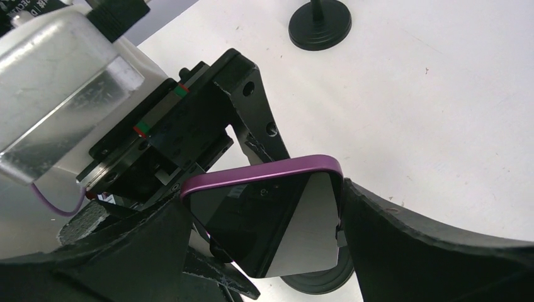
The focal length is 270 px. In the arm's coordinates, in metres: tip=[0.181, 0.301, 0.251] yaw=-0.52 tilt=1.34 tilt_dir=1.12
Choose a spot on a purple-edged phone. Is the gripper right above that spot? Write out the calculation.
Purple-edged phone: at (264, 207)
Spot straight below the gripper: (316, 242)
Gap right in the image ≈ 0.004 m
Gap up in the image ≈ -0.015 m (measured parallel to the ground, though from here the point appears above the landing spot)
Image right, in the arm's axes = (cos(yaw), sin(yaw)) = (cos(-0.52), sin(-0.52)) = (0.868, -0.497)
Image up, in the arm's axes = (-sin(yaw), cos(yaw)) = (0.497, 0.868)
Move = gap right × image right + gap up × image up = 0.004 × (0.868, -0.497) + (-0.015) × (0.497, 0.868) = (-0.004, -0.015) m
Target = tip + move = (0.181, 0.301) + (-0.004, -0.015) = (0.177, 0.286) m
Length of the move = √((-0.004)² + (-0.015)²) = 0.016 m
Lined up (within 0.02 m)? 0.016 < 0.02, so yes
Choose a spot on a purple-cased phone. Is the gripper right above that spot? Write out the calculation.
Purple-cased phone: at (317, 163)
Spot straight below the gripper: (316, 242)
Gap right in the image ≈ 0.032 m
Gap up in the image ≈ -0.001 m
Image right, in the arm's axes = (cos(yaw), sin(yaw)) = (cos(-0.52), sin(-0.52)) = (0.868, -0.497)
Image up, in the arm's axes = (-sin(yaw), cos(yaw)) = (0.497, 0.868)
Move = gap right × image right + gap up × image up = 0.032 × (0.868, -0.497) + (-0.001) × (0.497, 0.868) = (0.027, -0.017) m
Target = tip + move = (0.181, 0.301) + (0.027, -0.017) = (0.208, 0.284) m
Length of the move = √(0.027² + (-0.017)²) = 0.032 m
Lined up (within 0.02 m)? 0.032 ≥ 0.02, so no
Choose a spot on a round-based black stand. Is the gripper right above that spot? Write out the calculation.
Round-based black stand: at (321, 20)
Spot straight below the gripper: (316, 242)
Gap right in the image ≈ 0.042 m
Gap up in the image ≈ 0.374 m
Image right, in the arm's axes = (cos(yaw), sin(yaw)) = (cos(-0.52), sin(-0.52)) = (0.868, -0.497)
Image up, in the arm's axes = (-sin(yaw), cos(yaw)) = (0.497, 0.868)
Move = gap right × image right + gap up × image up = 0.042 × (0.868, -0.497) + 0.374 × (0.497, 0.868) = (0.222, 0.304) m
Target = tip + move = (0.181, 0.301) + (0.222, 0.304) = (0.403, 0.605) m
Length of the move = √(0.222² + 0.304²) = 0.376 m
Lined up (within 0.02 m)? 0.376 ≥ 0.02, so no
